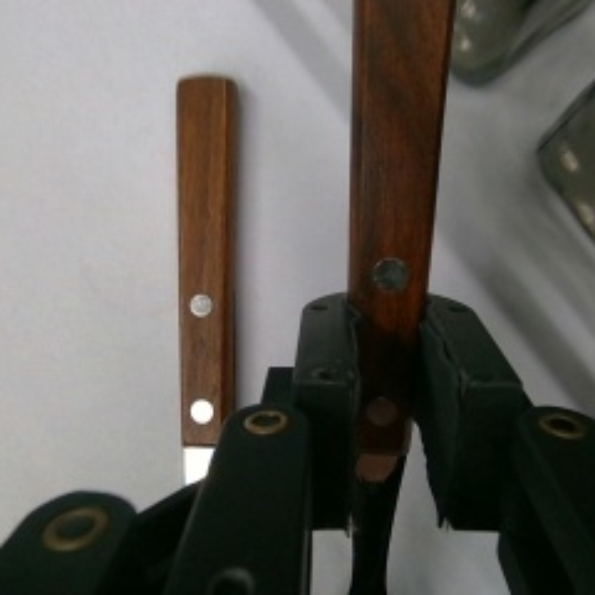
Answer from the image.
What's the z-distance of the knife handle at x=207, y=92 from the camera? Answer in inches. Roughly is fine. Somewhere near 6 in.
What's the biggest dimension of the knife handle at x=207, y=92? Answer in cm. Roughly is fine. About 10 cm, I think.
